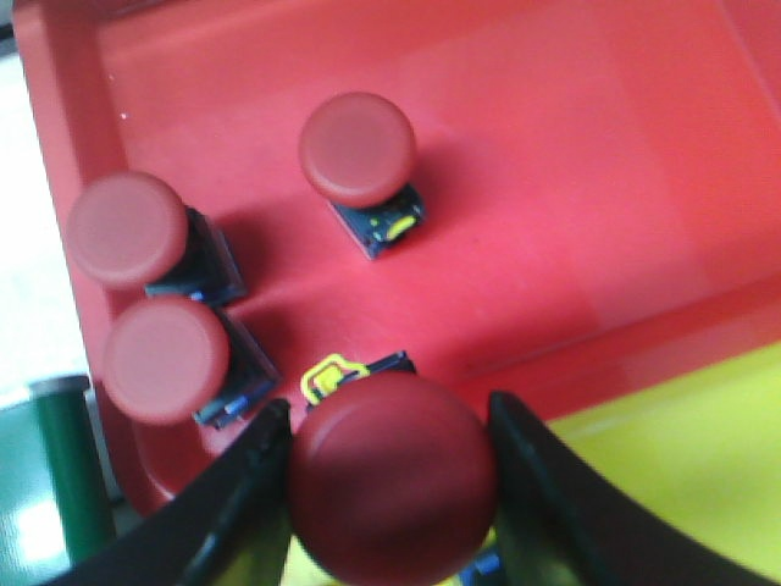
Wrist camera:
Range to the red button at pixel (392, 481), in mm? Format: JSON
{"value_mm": 96}
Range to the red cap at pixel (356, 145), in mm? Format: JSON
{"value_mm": 192}
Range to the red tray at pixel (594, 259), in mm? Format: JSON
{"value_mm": 257}
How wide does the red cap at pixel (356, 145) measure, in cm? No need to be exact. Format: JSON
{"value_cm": 4}
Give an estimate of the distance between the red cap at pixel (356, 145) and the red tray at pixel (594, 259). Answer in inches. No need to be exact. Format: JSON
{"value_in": 5}
